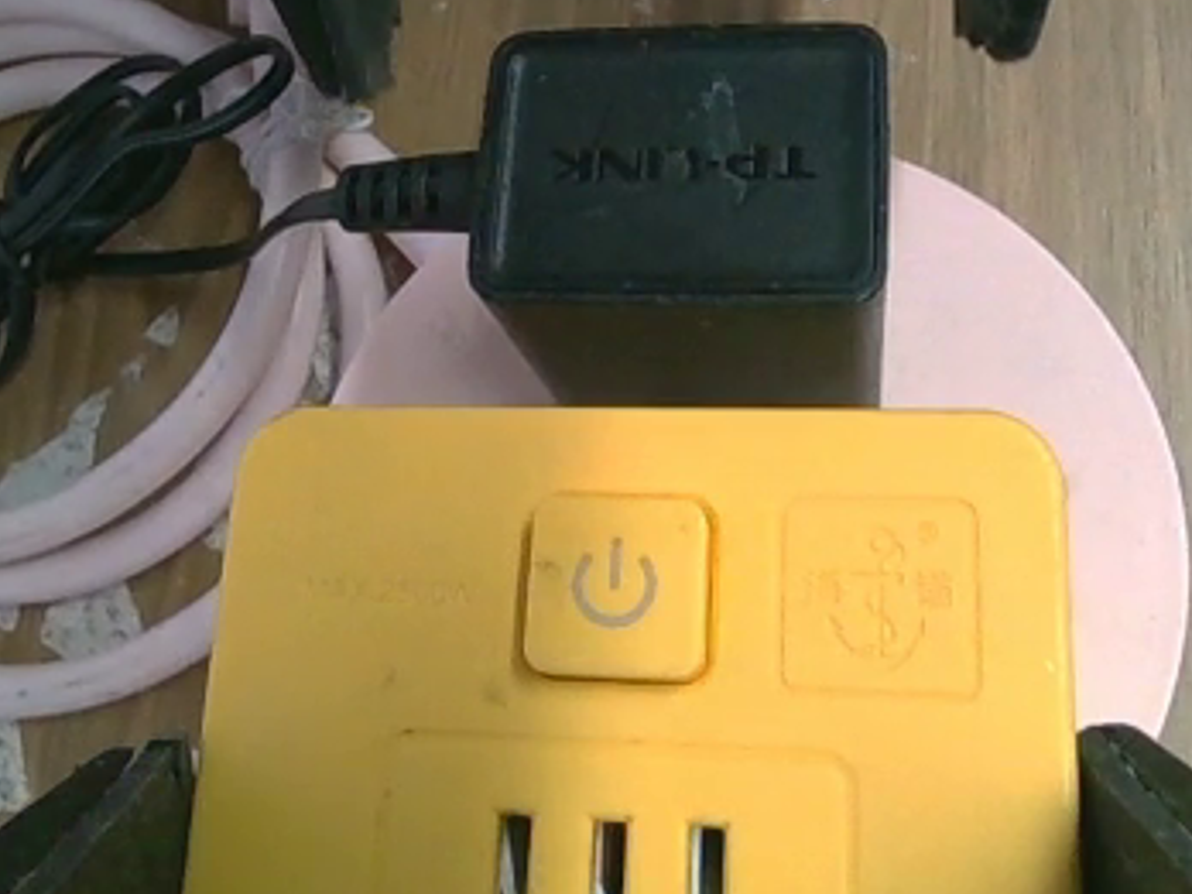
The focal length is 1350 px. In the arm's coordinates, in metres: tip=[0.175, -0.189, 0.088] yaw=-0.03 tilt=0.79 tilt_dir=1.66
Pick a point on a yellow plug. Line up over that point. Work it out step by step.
Yellow plug: at (635, 782)
Where the gripper would land: (621, 825)
Gap right in the picture ≈ 0.002 m
Gap up in the picture ≈ 0.003 m
Picture right, in the arm's axes = (cos(yaw), sin(yaw)) = (cos(-0.03), sin(-0.03)) = (1.000, -0.030)
Picture up, in the arm's axes = (-sin(yaw), cos(yaw)) = (0.030, 1.000)
Move = gap right × picture right + gap up × picture up = 0.002 × (1.000, -0.030) + 0.003 × (0.030, 1.000) = (0.002, 0.003) m
Goal = tip + move = (0.175, -0.189) + (0.002, 0.003) = (0.177, -0.186) m
Distance to move = √(0.002² + 0.003²) = 0.004 m
Lined up to begin with (within 0.02 m)? 0.004 < 0.02, so yes
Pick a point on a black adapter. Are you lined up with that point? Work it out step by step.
Black adapter: at (679, 183)
Where the gripper would land: (621, 825)
Gap right in the picture ≈ 0.005 m
Gap up in the picture ≈ 0.050 m
Picture right, in the arm's axes = (cos(yaw), sin(yaw)) = (cos(-0.03), sin(-0.03)) = (1.000, -0.030)
Picture up, in the arm's axes = (-sin(yaw), cos(yaw)) = (0.030, 1.000)
Move = gap right × picture right + gap up × picture up = 0.005 × (1.000, -0.030) + 0.050 × (0.030, 1.000) = (0.007, 0.050) m
Goal = tip + move = (0.175, -0.189) + (0.007, 0.050) = (0.182, -0.139) m
Distance to move = √(0.007² + 0.050²) = 0.050 m
Lined up (within 0.02 m)? 0.050 ≥ 0.02, so no
